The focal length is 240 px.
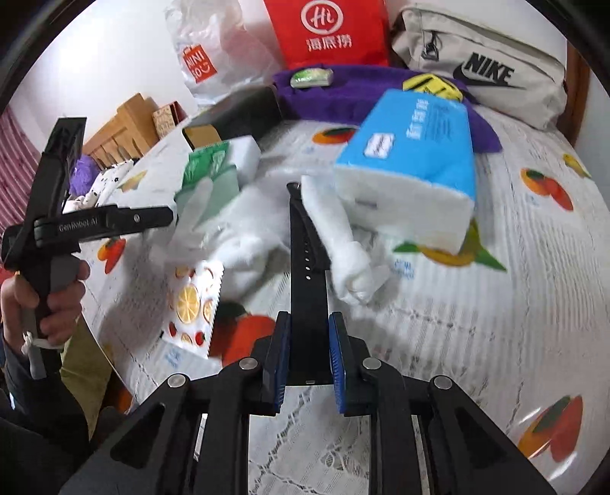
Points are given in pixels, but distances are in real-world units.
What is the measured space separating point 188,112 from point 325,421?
101.7 cm

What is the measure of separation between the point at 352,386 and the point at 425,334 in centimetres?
7.3

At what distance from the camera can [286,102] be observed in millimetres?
277

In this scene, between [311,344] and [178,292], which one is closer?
[311,344]

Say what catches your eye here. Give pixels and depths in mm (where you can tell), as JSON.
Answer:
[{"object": "fruit-print sachet", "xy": [194, 297], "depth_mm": 140}, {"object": "rolled white cloth", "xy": [339, 228], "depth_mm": 135}, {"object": "grey Nike bag", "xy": [480, 64]}, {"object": "black watch strap", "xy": [305, 251], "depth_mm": 150}, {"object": "blue tissue pack", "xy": [415, 160], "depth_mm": 117}]

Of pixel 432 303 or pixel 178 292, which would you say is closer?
pixel 432 303

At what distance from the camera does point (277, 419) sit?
110 mm

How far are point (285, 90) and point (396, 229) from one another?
36.2cm

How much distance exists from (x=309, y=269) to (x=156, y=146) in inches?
20.56

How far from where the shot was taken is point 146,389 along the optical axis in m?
0.130

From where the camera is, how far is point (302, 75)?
345 mm

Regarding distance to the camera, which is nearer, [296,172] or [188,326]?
[188,326]

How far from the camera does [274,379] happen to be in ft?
0.233

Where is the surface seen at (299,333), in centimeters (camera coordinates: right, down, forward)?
(-0.5, 3.8, 11.6)

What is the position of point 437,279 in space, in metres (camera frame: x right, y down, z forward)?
(0.082, 0.013, 0.136)

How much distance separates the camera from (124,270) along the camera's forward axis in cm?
20.7

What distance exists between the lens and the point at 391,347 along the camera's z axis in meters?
0.121

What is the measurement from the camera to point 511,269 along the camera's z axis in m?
0.125
